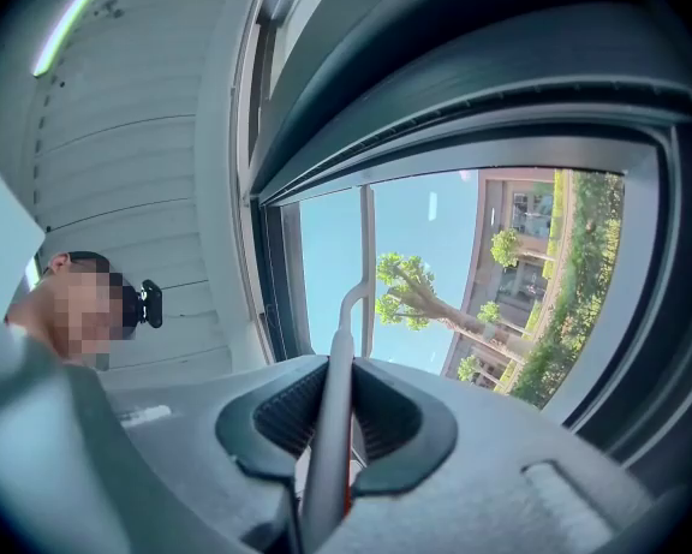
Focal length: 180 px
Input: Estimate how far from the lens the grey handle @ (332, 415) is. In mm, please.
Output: It's 76 millimetres away.
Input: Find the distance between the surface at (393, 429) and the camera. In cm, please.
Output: About 7 centimetres from the camera.
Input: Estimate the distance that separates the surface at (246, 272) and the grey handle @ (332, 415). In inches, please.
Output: About 52 inches, straight-line.
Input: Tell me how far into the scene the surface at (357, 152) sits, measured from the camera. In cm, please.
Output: That's 12 centimetres.
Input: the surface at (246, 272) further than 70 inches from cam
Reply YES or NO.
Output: NO
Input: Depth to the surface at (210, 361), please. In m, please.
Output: 1.49 metres, roughly.
